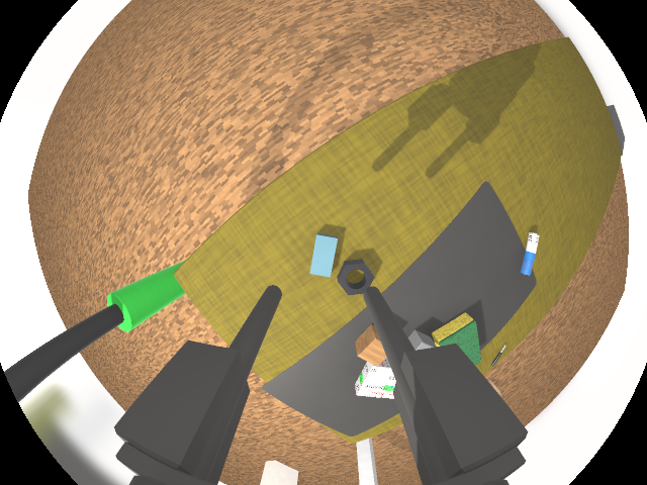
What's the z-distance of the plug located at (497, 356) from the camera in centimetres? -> Around 28cm.
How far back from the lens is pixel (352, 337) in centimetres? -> Around 28cm.
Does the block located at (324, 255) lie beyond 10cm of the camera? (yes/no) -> Yes.
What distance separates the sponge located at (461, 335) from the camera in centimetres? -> Around 25cm.
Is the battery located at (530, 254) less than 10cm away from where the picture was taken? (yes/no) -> No.
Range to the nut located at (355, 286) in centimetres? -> Around 26cm.
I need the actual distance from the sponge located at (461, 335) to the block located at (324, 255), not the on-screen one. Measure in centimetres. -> Around 23cm.
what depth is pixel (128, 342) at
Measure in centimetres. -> Around 127cm.
